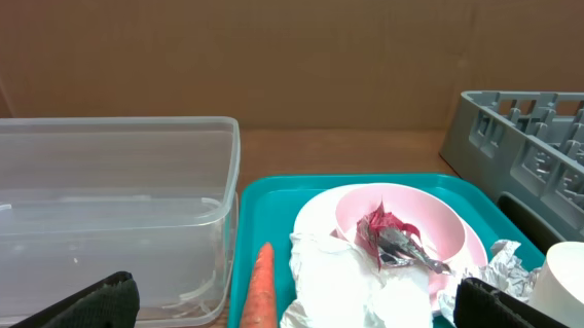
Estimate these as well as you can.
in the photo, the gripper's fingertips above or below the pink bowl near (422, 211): below
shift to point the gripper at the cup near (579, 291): right: 177 mm, down: 86 mm
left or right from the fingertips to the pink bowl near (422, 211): right
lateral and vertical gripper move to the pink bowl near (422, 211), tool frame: right: 134 mm, down: 124 mm
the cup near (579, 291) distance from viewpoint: 207 mm
